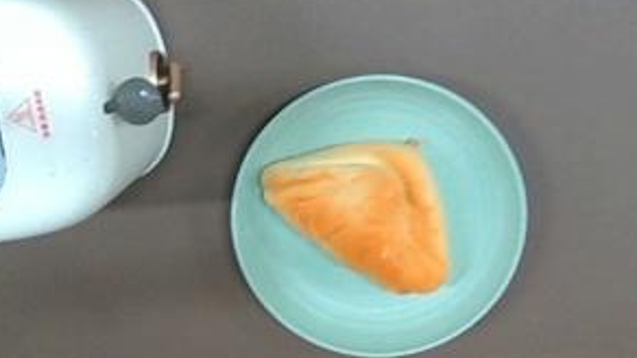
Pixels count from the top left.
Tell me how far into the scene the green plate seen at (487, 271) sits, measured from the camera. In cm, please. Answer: 59
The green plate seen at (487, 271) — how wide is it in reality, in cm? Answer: 20
